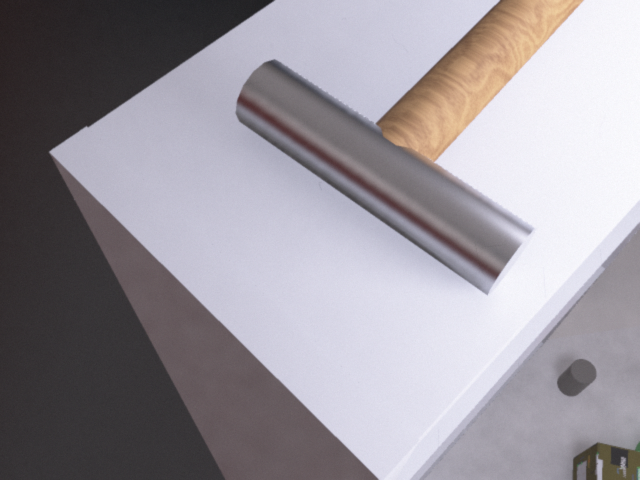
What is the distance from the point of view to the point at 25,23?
2.197 metres

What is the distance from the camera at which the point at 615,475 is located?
783 millimetres

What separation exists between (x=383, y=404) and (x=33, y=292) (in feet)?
5.583

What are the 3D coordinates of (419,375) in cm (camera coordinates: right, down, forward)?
(3.2, 4.3, 22.2)

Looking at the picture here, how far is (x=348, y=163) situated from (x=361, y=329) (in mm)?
55

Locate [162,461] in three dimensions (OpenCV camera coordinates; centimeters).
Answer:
(-35.0, 49.2, 155.5)

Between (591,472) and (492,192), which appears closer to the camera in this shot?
(492,192)

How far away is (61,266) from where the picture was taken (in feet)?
5.858

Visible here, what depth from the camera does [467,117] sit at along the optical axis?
0.824 feet

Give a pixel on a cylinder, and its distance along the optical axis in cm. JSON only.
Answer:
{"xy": [576, 377], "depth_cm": 86.8}

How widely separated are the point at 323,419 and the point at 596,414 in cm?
79.3

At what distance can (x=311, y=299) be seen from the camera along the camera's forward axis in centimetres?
23.4

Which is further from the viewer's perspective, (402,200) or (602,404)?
(602,404)

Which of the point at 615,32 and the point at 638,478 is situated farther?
the point at 638,478

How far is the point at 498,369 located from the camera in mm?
453

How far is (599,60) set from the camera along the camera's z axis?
28.9 cm

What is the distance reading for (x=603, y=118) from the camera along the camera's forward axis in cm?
27.4

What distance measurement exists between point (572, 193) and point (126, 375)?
1534 mm
